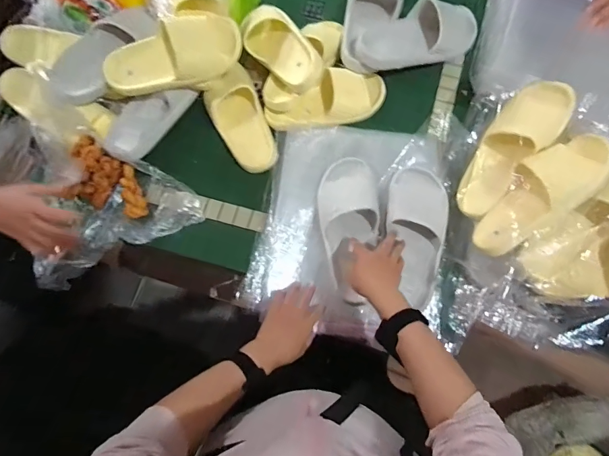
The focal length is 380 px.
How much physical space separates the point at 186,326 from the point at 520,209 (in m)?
1.093

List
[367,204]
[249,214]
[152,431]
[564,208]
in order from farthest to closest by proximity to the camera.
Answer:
[249,214]
[367,204]
[564,208]
[152,431]

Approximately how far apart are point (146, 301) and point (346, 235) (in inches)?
36.24

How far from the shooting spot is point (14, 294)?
4.332 ft

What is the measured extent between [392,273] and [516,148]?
0.291m

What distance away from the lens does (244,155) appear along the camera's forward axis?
763mm

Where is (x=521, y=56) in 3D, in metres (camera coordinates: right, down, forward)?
(0.431, -0.339, 0.707)

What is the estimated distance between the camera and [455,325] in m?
0.628

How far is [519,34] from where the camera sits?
28.26 inches

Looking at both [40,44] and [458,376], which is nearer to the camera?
[458,376]

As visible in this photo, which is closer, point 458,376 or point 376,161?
point 458,376

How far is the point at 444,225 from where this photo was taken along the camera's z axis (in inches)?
25.66

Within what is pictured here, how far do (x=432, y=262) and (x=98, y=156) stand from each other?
649 mm

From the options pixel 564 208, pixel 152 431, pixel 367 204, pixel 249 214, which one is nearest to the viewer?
pixel 152 431

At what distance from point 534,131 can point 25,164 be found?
94.5cm

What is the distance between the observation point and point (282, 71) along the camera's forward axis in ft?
2.451

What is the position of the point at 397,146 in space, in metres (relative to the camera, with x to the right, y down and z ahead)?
(0.183, -0.157, 0.715)

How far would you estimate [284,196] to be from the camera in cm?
71.7

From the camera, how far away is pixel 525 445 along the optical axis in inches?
21.08

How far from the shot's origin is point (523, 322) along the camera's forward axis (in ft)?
2.064

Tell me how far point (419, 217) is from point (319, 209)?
18.1 cm

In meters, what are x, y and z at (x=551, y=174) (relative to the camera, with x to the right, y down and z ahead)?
(0.375, -0.082, 0.536)
